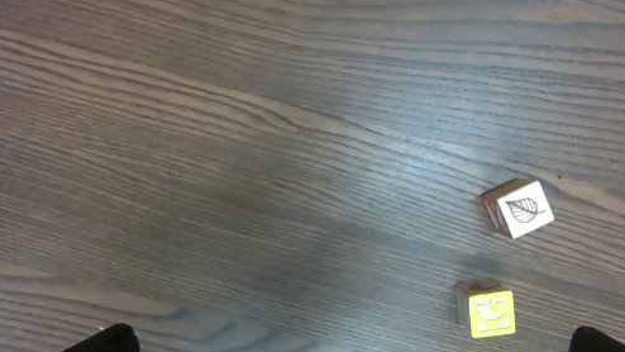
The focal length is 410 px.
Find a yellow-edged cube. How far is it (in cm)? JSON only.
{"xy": [485, 296], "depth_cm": 27.3}
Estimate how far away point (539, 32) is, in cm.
29.0
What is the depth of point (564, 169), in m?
0.298
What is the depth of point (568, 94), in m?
0.294
